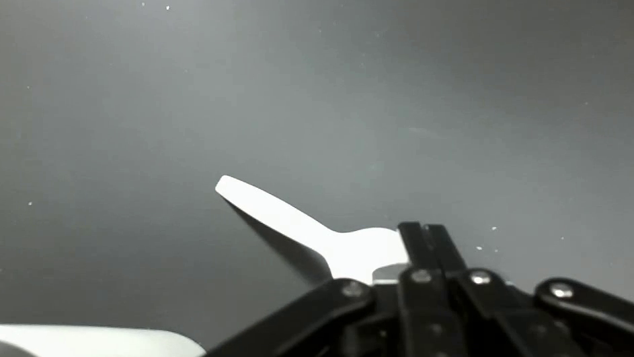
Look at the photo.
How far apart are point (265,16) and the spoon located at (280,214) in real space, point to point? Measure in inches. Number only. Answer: 4.6
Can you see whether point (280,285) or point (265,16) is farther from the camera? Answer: point (265,16)
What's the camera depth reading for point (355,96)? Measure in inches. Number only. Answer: 10.8
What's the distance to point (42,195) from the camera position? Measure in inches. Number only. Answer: 10.9
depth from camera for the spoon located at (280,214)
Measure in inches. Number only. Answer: 10.2
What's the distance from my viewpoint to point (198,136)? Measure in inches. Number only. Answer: 10.9
